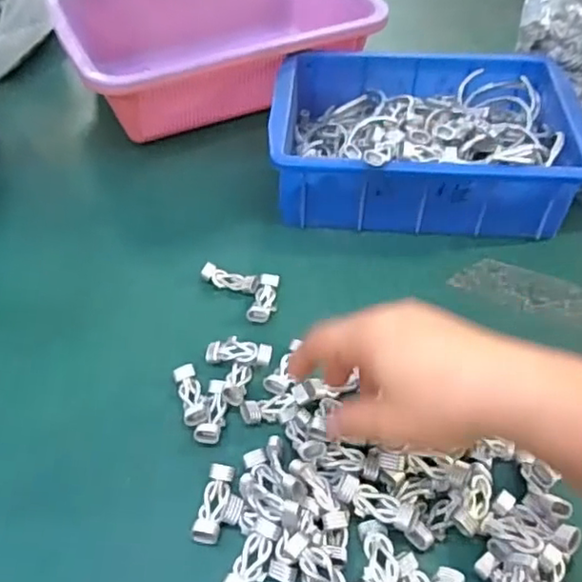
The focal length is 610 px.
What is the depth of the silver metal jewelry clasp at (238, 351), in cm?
41.5
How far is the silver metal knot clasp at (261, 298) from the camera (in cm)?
45.6
